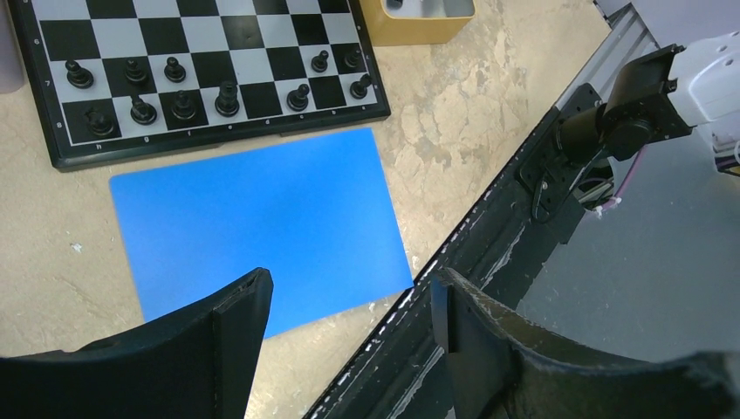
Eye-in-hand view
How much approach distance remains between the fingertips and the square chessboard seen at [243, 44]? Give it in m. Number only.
0.250
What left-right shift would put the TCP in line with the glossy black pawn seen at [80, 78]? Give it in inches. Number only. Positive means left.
8.1
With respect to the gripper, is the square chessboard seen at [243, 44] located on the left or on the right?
left
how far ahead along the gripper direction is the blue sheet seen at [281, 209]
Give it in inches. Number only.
5.7
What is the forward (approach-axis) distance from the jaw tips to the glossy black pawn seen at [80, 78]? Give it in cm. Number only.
17.3
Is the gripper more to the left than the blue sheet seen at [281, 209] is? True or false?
false
